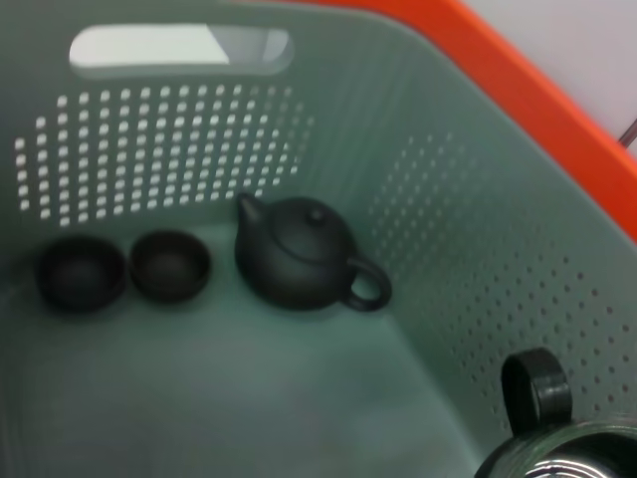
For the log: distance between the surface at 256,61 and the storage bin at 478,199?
143 mm.
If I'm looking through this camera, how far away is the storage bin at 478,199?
320 mm.
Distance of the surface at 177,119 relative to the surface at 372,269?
150 mm.
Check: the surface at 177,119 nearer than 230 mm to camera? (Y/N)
N.
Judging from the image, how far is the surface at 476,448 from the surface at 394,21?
244 mm.
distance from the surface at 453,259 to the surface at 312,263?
82 mm.
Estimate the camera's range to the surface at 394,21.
321 mm.
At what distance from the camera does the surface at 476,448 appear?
352 mm.
